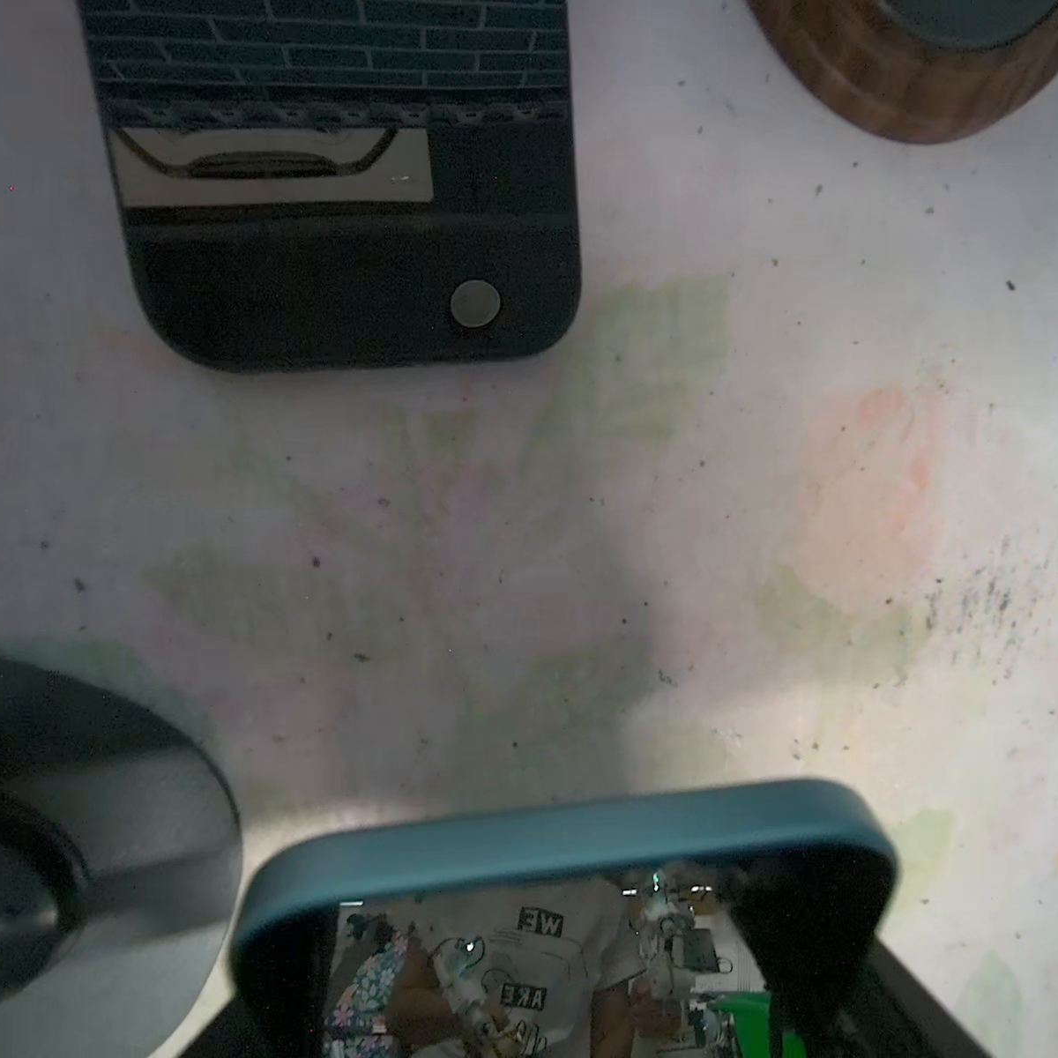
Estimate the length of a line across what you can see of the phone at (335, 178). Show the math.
True span ≈ 7.2 cm
Edge pixels: (116, 187), (573, 170)
Span in the image = √((573 − 116)² + (187 − 170)²) = 457 px
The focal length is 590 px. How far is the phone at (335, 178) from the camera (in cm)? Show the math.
Distance from the camera = focal length × true span ÷ span in the image = 590 × 7.2 ÷ 457 = 9.3 cm
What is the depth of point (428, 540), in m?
0.115
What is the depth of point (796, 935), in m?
0.074
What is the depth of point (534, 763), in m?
0.128
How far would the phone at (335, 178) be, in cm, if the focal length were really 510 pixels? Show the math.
Distance from the camera = focal length × true span ÷ span in the image = 510 × 7.2 ÷ 457 = 8.0 cm
